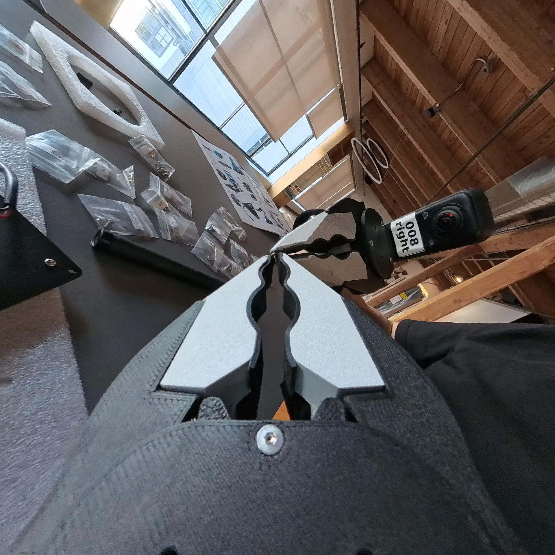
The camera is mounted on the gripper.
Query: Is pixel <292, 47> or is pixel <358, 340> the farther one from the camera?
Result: pixel <292, 47>
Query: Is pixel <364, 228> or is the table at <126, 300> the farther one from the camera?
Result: pixel <364, 228>
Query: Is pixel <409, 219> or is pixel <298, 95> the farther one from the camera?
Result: pixel <298, 95>
